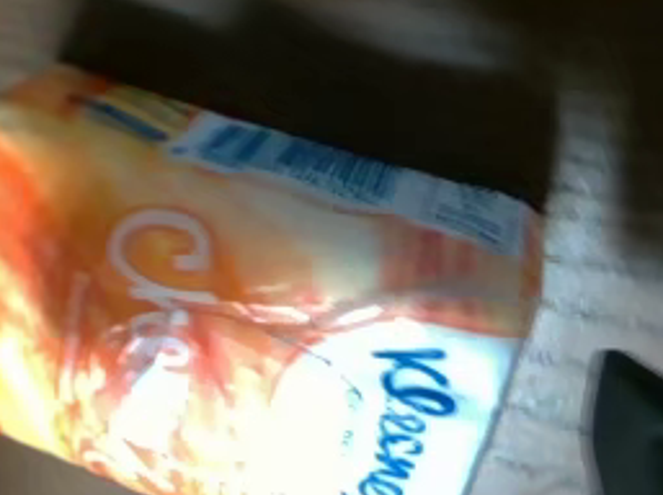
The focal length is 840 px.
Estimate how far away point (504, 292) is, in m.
0.093
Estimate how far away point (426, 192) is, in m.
0.106
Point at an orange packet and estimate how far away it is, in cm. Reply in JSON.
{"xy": [246, 297], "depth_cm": 9.7}
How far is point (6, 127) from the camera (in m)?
0.105
